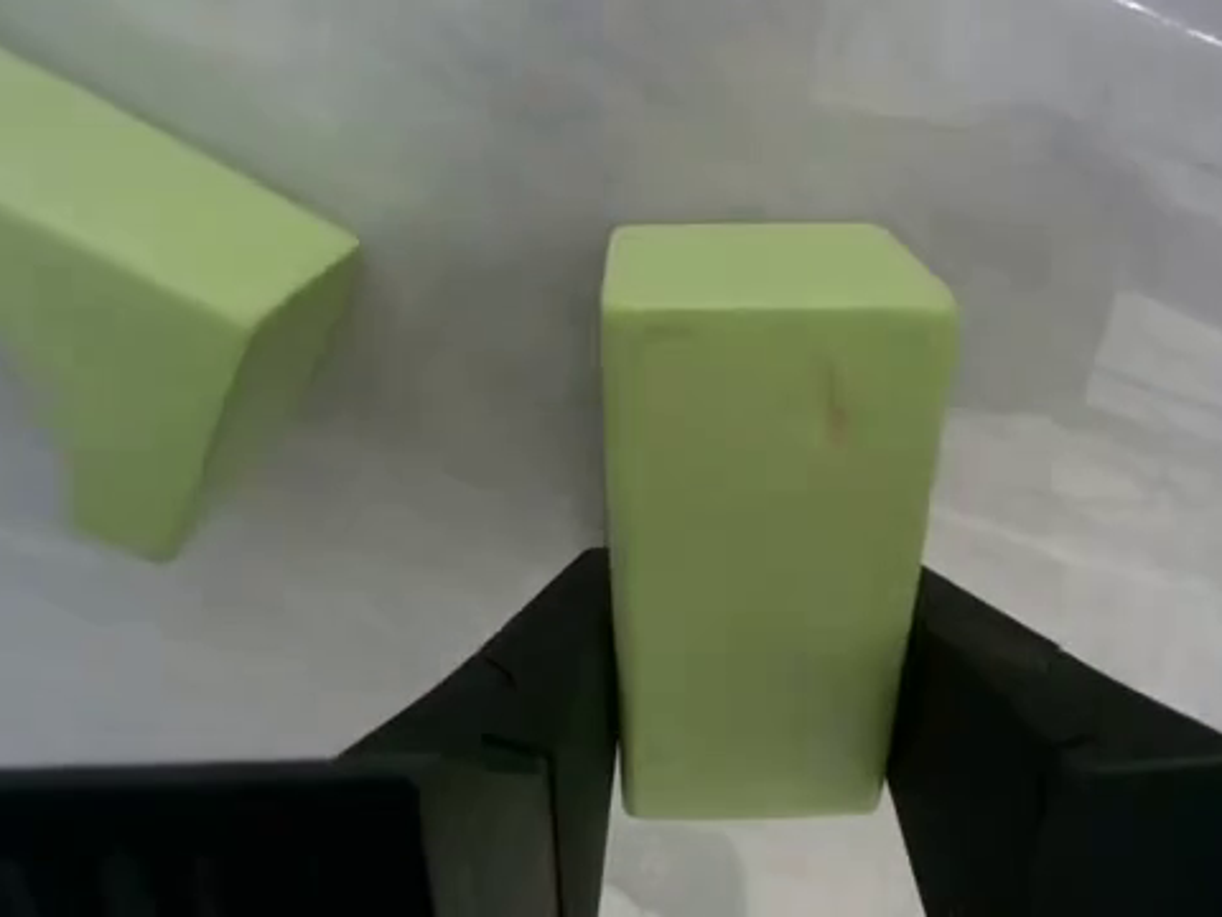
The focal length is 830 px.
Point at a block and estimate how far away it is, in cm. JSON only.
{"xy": [767, 510], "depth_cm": 7.8}
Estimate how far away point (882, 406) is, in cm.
7.4
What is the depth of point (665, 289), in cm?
7.4
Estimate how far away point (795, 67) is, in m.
0.090
